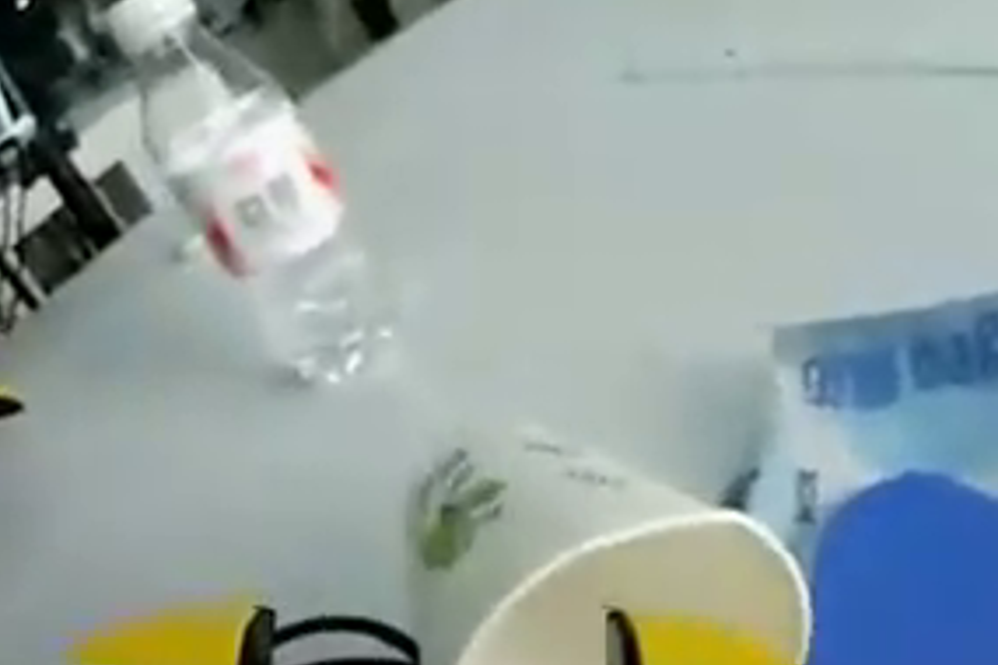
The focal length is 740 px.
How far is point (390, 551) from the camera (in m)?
0.22
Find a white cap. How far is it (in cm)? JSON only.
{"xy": [159, 8], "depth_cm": 23.8}
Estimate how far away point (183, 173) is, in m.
0.26
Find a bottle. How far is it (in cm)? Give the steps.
Location: (246, 169)
Endpoints: (191, 214), (310, 141)
Apparent size = sqrt((310 - 191)**2 + (214 - 141)**2) = 140 px
Physical size ~ 5.2 cm
Depth = focal length * physical size / apparent size = 740 * 5.2 / 140 = 27.5 cm
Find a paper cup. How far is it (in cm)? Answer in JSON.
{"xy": [541, 537], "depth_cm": 10.7}
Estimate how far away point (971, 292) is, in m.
0.19
